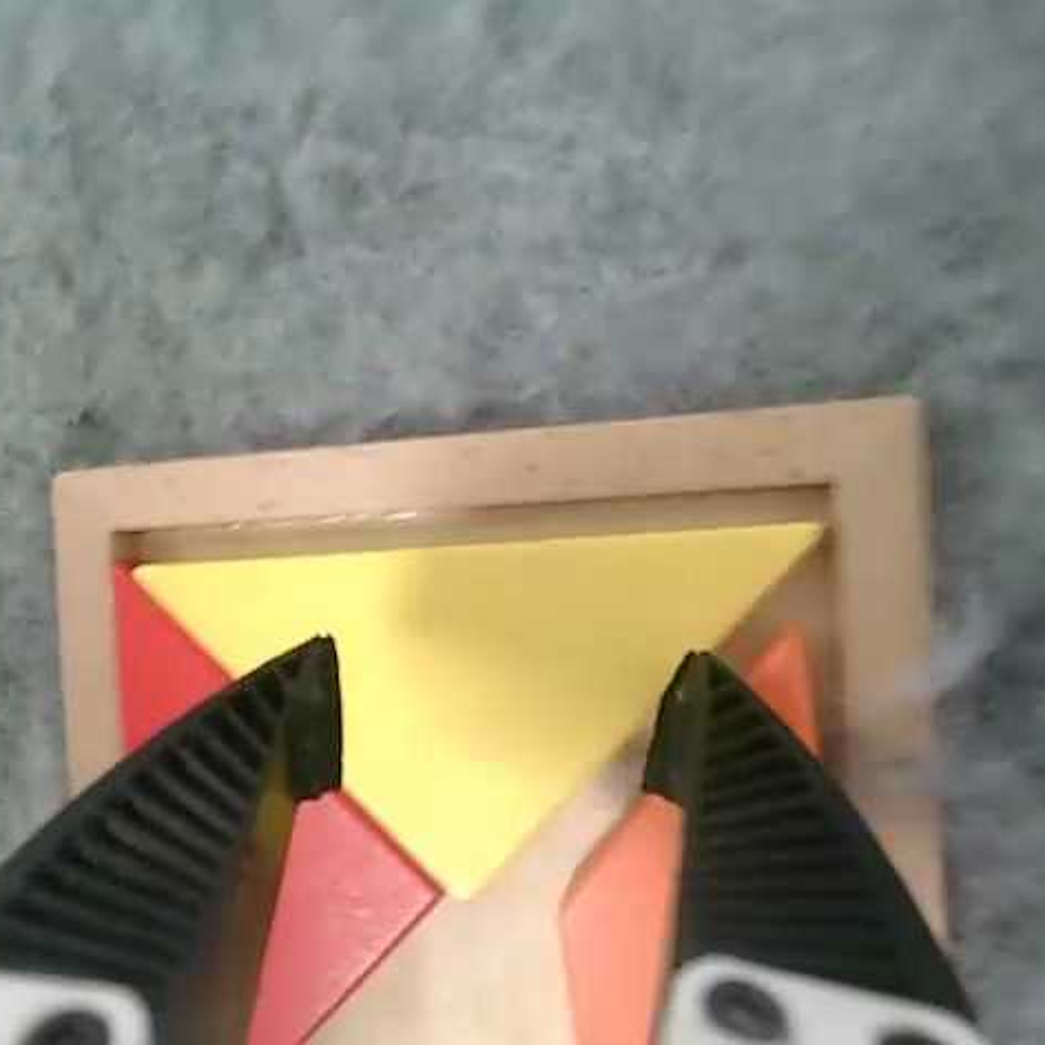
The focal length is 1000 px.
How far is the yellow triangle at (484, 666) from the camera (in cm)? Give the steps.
Physical size ≈ 4.4 cm
Edges: (477, 546), (498, 866)
Size in pixels = √((498 − 477)² + (866 − 546)²) = 321 px
Depth = focal length × physical size ÷ size in pixels = 1000 × 4.4 ÷ 321 = 13.7 cm
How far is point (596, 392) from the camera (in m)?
0.140
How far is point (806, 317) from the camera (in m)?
0.131
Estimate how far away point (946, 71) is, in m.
0.126
